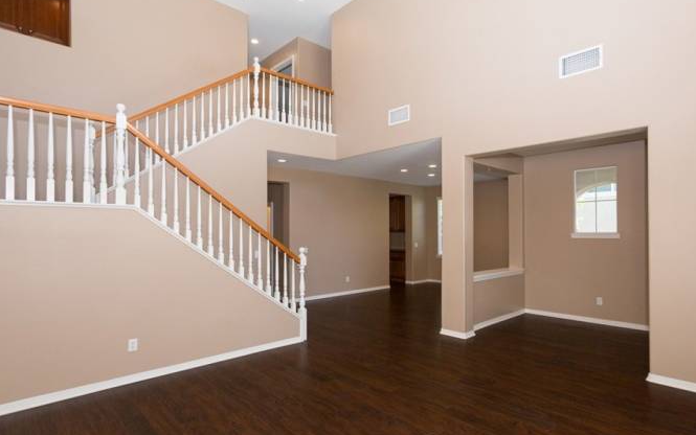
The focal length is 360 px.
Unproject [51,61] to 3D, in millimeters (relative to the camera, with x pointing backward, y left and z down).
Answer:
(-5116, 3887, -2051)

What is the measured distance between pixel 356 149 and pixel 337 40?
2.10m

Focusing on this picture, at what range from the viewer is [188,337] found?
3.77m

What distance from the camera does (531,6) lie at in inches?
159

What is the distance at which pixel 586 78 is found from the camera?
3.59 m

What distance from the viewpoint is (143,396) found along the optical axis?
314 cm

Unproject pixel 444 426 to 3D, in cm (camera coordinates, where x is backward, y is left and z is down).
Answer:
(-253, -70, 150)

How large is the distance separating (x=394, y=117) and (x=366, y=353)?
11.1ft

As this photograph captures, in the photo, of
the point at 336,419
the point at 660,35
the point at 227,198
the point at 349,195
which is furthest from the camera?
the point at 349,195

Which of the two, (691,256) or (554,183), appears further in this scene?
(554,183)

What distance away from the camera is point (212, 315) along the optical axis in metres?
3.94

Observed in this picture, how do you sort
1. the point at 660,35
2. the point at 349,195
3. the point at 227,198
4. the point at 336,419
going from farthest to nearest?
the point at 349,195, the point at 227,198, the point at 660,35, the point at 336,419

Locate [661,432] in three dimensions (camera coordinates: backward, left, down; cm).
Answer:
(-236, -218, 150)

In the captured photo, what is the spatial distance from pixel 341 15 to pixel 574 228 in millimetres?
5311

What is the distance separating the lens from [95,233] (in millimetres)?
3295

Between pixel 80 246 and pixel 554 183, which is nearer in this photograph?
pixel 80 246

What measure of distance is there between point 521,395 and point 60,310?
393 cm

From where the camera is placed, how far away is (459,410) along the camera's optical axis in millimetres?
2752

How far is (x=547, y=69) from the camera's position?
3.87 m

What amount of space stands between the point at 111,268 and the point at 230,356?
1516 mm

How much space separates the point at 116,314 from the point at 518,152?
216 inches

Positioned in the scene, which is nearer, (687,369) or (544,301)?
(687,369)

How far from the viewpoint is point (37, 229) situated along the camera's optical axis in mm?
3063
